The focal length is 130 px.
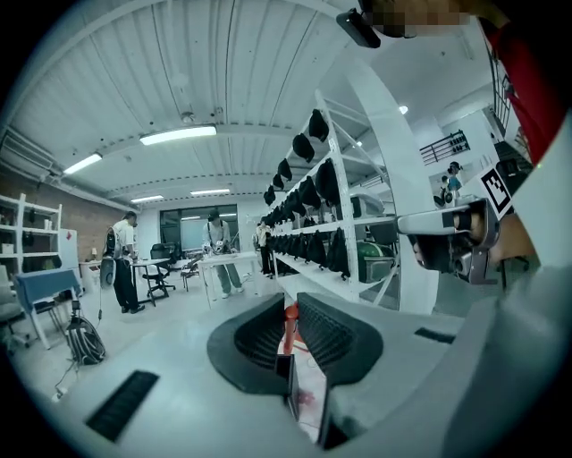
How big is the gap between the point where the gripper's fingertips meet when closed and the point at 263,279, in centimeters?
315.0

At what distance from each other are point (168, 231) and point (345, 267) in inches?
220.05

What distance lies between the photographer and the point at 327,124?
2.332 ft

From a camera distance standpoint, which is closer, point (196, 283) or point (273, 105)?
point (273, 105)

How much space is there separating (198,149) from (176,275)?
3.519 metres

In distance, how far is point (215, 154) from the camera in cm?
256.2

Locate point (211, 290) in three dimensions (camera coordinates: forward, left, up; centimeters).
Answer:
(199.8, 130.1, -107.4)

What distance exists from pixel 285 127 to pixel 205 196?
12.258 feet

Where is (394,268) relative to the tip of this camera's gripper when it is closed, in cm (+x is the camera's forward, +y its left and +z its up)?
(68.6, -75.6, -24.4)

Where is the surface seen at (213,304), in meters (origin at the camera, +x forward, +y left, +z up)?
(1.808, 1.181, -1.226)

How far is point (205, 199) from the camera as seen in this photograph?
4240 millimetres

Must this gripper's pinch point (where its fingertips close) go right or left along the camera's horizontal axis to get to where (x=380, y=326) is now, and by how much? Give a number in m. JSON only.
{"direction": "right", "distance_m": 0.035}

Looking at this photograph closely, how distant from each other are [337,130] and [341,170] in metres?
0.325

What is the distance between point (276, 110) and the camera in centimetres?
173.2

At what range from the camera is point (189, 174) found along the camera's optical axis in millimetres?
3076

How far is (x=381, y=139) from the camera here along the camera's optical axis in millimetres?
791

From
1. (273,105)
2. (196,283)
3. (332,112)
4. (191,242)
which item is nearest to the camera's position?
(332,112)

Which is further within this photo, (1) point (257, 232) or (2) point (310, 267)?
(1) point (257, 232)

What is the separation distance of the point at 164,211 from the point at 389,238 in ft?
20.579

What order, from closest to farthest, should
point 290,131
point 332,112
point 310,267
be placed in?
point 332,112
point 310,267
point 290,131

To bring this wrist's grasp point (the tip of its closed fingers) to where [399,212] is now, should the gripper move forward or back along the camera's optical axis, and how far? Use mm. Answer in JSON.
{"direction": "forward", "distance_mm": 657}

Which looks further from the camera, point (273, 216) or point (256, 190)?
point (256, 190)

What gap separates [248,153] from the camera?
277.8cm

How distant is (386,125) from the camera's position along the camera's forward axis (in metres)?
0.726

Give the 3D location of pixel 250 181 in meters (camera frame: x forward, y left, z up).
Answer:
(3.853, 1.112, 1.387)

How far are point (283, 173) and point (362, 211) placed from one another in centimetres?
90.7

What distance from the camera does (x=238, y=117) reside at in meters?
1.750
